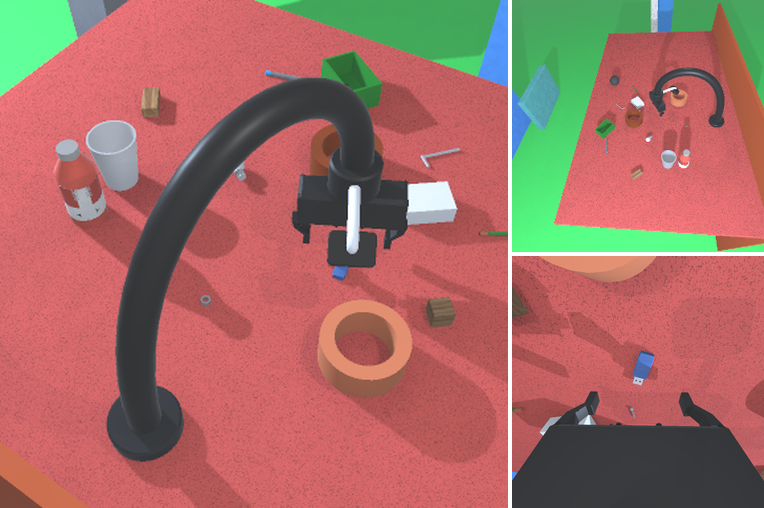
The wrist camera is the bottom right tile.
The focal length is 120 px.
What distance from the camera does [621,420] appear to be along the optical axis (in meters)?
0.214

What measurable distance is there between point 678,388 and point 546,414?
0.226m

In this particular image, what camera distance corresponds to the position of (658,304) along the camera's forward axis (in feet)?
0.371

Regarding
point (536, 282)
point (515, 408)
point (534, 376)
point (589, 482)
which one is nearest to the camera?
point (589, 482)

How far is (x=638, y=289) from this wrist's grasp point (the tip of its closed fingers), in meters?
0.112

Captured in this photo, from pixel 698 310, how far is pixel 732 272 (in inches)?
1.31

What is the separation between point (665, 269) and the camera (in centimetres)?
9.9

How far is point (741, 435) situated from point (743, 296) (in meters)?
0.241

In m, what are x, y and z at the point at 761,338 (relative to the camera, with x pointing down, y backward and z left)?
(-0.046, -0.128, -0.131)

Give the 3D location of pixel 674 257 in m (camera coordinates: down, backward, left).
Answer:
(-0.098, -0.095, -0.029)

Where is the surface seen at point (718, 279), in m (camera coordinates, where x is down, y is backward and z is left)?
(-0.087, -0.102, -0.068)

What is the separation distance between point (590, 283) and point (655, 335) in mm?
75

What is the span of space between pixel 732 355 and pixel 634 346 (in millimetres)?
115

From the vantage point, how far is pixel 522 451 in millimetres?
292

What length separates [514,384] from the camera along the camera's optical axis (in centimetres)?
17.3

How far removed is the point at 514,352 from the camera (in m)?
0.144

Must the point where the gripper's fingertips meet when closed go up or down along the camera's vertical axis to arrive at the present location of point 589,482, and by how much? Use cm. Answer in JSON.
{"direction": "down", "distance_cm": 3.6}

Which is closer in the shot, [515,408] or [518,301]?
[518,301]

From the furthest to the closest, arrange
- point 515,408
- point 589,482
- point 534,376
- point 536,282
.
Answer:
point 515,408 → point 534,376 → point 536,282 → point 589,482

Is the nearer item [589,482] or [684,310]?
[589,482]

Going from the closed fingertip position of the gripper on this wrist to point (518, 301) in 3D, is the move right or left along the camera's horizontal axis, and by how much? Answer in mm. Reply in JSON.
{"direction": "left", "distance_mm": 112}

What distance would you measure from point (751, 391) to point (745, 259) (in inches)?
5.97

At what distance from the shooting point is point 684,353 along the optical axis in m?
0.139

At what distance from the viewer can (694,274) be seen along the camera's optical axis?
0.329 ft

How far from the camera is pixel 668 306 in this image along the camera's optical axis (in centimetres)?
11.4

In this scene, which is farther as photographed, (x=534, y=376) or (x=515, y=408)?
(x=515, y=408)

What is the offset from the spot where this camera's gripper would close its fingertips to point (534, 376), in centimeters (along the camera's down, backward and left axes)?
(-2.6, -1.0, 14.3)
